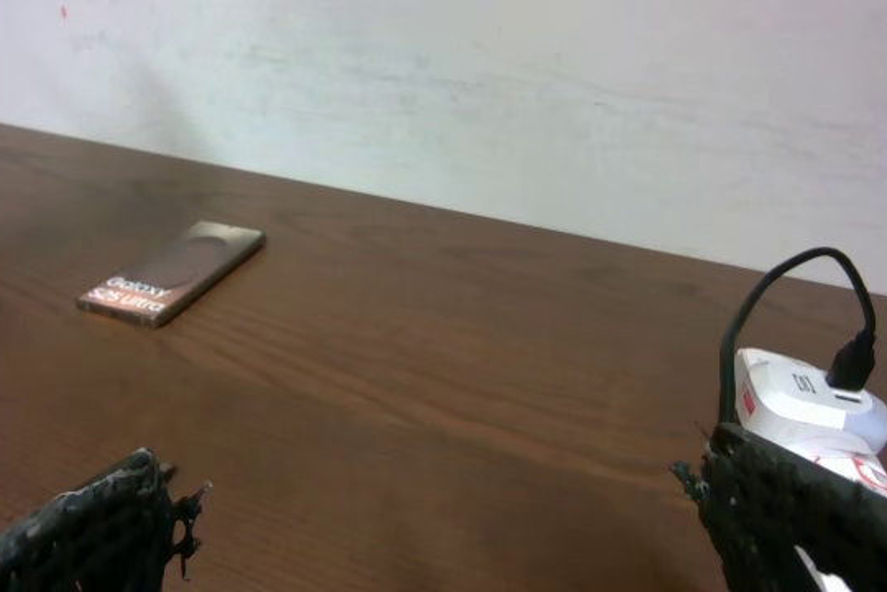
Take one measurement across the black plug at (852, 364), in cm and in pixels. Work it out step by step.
True span ≈ 3.4 cm
Edge pixels: (841, 388), (869, 332)
Apparent span = sqrt((869 - 841)^2 + (388 - 332)^2) = 63 px
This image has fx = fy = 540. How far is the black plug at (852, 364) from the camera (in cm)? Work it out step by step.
Depth = focal length * true span / apparent span = 540 * 3.4 / 63 = 29.1 cm
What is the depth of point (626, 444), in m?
0.332
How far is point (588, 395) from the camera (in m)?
0.370
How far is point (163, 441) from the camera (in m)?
0.308
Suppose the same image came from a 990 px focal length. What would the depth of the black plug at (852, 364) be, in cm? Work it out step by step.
Depth = focal length * true span / apparent span = 990 * 3.4 / 63 = 53.4 cm
